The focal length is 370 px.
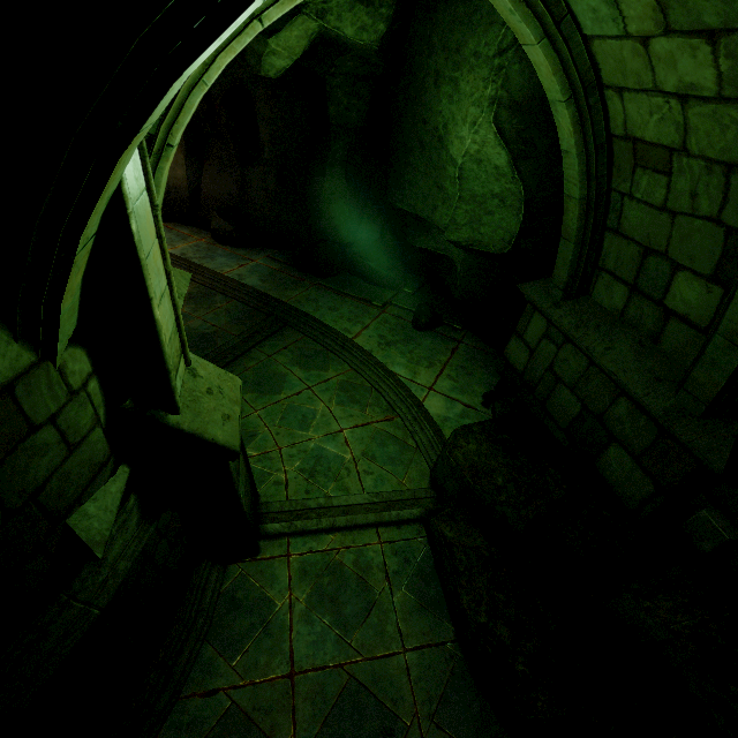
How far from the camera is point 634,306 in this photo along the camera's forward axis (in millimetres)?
5113

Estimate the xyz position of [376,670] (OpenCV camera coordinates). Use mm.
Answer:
(79, 3184, 3896)

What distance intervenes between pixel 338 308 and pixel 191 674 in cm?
709

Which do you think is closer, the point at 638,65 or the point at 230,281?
the point at 638,65

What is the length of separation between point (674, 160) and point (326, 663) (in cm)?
637

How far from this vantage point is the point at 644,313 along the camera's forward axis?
499 centimetres

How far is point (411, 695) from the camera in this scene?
12.4 feet

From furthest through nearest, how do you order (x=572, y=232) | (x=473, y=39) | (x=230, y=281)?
(x=230, y=281) > (x=572, y=232) > (x=473, y=39)

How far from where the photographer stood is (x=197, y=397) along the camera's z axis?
326cm

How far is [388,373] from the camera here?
734 centimetres

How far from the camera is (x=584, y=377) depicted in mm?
5773

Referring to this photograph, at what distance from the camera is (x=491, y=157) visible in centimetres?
519

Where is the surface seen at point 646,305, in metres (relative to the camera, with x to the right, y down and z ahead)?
(3.70, -0.85, 4.93)

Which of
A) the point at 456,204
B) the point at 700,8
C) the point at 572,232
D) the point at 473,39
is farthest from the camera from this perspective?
the point at 456,204

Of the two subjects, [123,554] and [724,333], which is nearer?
[123,554]

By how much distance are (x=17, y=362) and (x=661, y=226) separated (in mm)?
6026

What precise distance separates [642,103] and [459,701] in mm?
6371

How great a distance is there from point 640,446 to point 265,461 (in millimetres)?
5273

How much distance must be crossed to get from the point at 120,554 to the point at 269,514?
2369 millimetres

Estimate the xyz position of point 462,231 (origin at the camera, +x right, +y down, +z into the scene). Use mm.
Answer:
(1699, -2492, 6672)

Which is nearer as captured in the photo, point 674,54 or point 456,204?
point 674,54

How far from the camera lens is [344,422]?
6.54 m

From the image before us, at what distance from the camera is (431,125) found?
20.0ft
